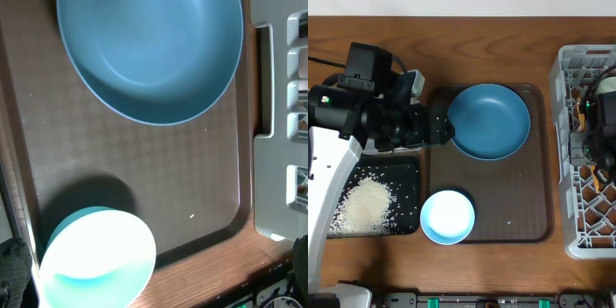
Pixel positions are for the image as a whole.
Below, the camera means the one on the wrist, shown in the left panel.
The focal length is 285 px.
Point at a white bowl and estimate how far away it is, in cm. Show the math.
Location: (97, 259)
Edge pixels: (43, 257), (155, 257)
Span in pixels = 155 - 43 = 112 px
Real span ~ 12.1 cm
Distance from the camera = focal length * real span / span in pixels = 285 * 12.1 / 112 = 30.8 cm
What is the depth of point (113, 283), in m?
0.34
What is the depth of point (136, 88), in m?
0.32
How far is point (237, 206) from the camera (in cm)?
43.0
